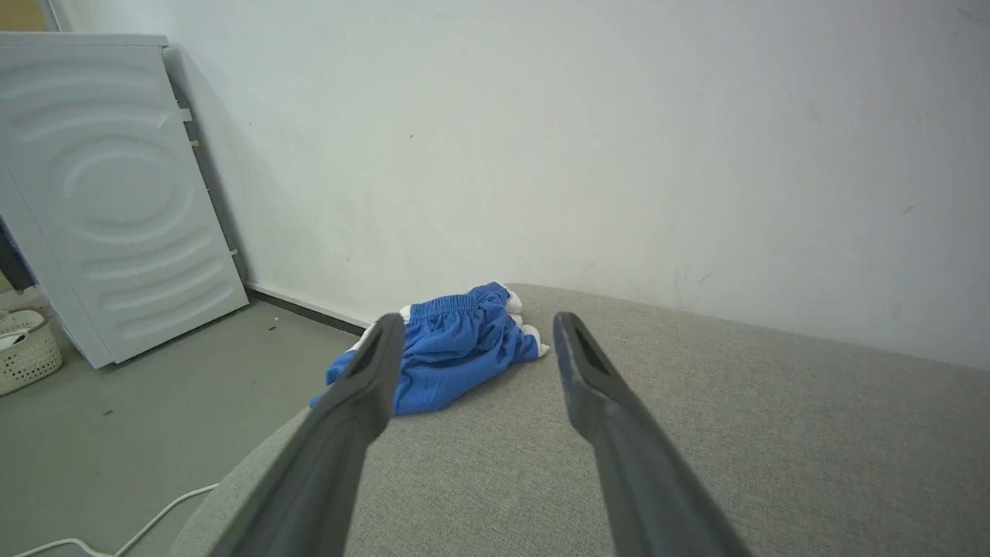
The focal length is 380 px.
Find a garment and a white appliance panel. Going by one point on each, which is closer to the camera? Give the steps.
Garment: pixel (456, 351), depth ≈ 34.2 cm
White appliance panel: pixel (108, 193), depth ≈ 105.3 cm
Depths: 34.2 < 105.3
Closer to the camera: garment
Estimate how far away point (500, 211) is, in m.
0.725
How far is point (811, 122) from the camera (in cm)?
42.7
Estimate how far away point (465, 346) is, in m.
0.338
